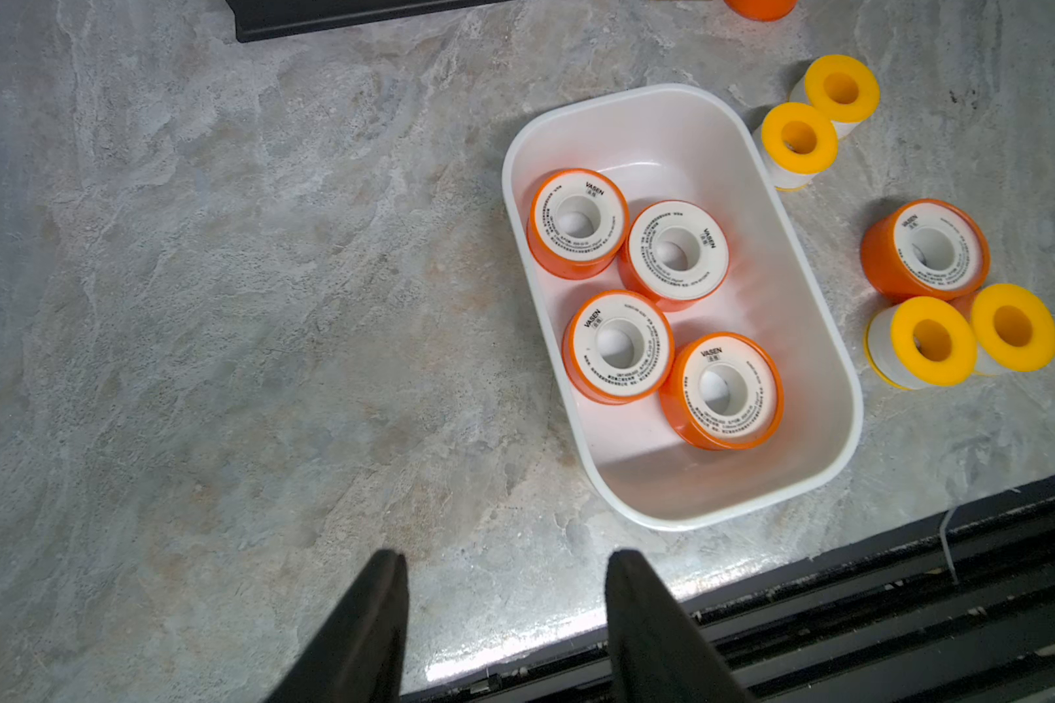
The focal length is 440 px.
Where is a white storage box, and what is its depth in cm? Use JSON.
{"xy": [660, 137], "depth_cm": 32.2}
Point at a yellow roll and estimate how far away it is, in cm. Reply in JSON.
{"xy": [1009, 317], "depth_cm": 30.4}
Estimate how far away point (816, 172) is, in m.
0.325
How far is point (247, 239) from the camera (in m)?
0.326
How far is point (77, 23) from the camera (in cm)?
37.0
